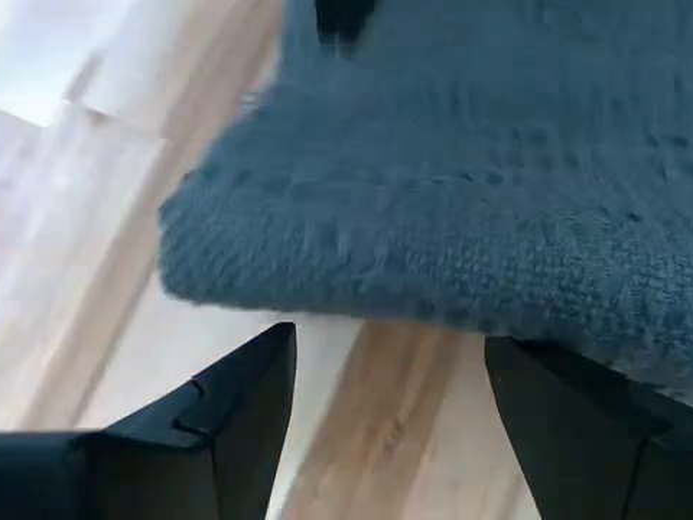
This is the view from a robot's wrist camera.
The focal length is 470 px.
(1) Depth to pixel x=179, y=366, please. Tell me briefly.
Solution: Looks like 0.148 m.
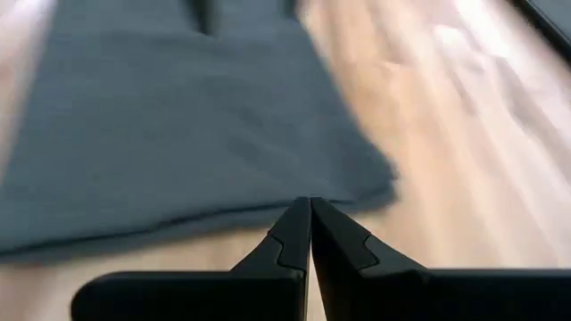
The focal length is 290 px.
(2) Depth to pixel x=45, y=23, please. Tell me briefly.
Solution: Looks like 0.233 m.
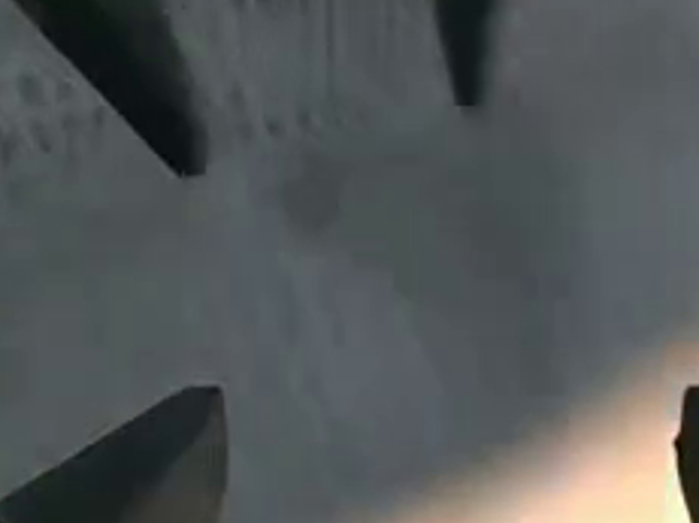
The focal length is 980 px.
(3) Depth to pixel x=322, y=198, please. Tell me briefly.
Solution: Looks like 0.196 m.
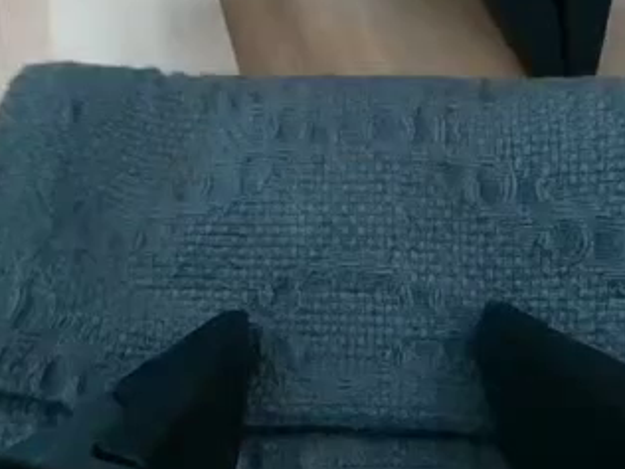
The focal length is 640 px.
(4) Depth to pixel x=184, y=305, please. Tell me briefly.
Solution: Looks like 0.111 m.
